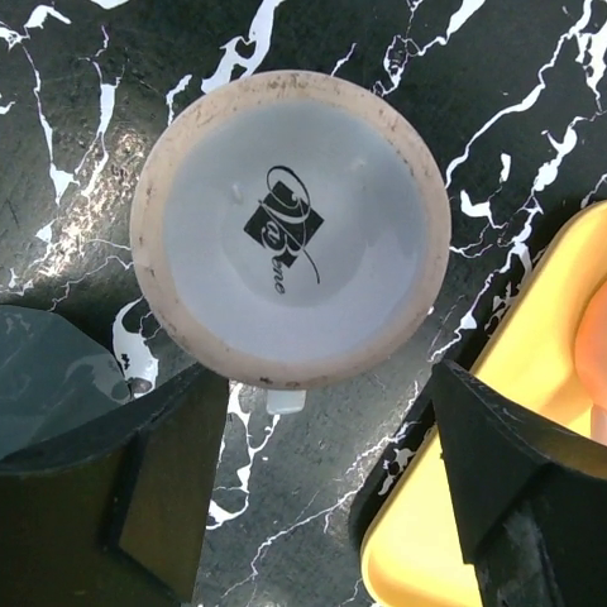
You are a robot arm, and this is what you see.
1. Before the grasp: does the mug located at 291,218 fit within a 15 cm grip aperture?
Yes.
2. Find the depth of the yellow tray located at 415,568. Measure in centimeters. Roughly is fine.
24 cm.
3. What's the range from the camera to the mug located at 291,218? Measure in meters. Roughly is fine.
0.11 m.
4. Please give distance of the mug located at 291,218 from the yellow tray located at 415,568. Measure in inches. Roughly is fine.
8 in.
